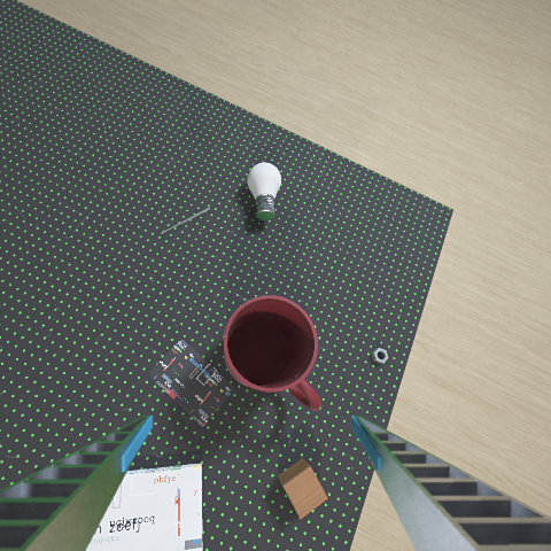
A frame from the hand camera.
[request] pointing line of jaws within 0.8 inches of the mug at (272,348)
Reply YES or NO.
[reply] NO
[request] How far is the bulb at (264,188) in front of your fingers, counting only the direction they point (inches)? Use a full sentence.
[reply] The axial distance from the jaws to the bulb at (264,188) is 10.0 inches.
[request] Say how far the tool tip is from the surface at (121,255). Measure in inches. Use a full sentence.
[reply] The gap between the jaw tips and the surface at (121,255) is about 12.2 inches.
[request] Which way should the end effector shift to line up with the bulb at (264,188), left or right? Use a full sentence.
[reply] To line up with the bulb at (264,188), the gripper must shift right.
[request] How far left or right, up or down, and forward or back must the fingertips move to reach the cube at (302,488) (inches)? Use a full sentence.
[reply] Your fingertips get to the cube at (302,488) if you move the hand 1.9 inches to the right, 5.6 inches down and 5.7 inches forward.
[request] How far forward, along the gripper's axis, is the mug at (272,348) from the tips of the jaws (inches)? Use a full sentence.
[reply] In the gripper's forward direction, the gap from the tips to the mug at (272,348) measures 8.5 inches.
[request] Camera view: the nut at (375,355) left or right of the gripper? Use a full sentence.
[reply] Relative to my fingers, the nut at (375,355) is on my right.
